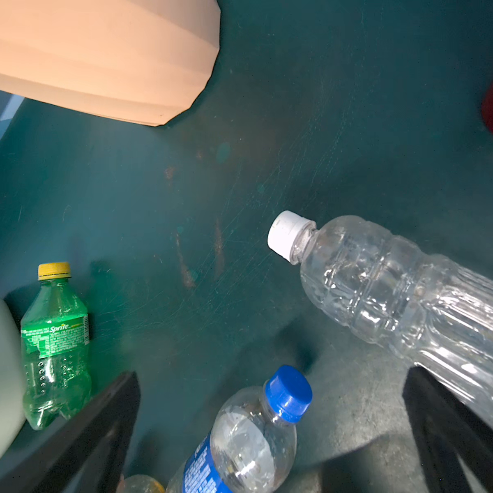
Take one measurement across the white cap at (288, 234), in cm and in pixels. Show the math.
Physical size ≈ 2.9 cm
Edge pixels: (278, 254), (298, 215)
Size in the image = sqrt((298 - 278)^2 + (254 - 215)^2) = 44 px
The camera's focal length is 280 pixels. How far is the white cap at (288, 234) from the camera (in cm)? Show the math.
Distance from the camera = focal length * physical size / size in the image = 280 * 2.9 / 44 = 18.5 cm
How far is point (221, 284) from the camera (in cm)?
26.1
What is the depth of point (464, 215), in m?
0.181
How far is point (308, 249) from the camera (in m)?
0.179
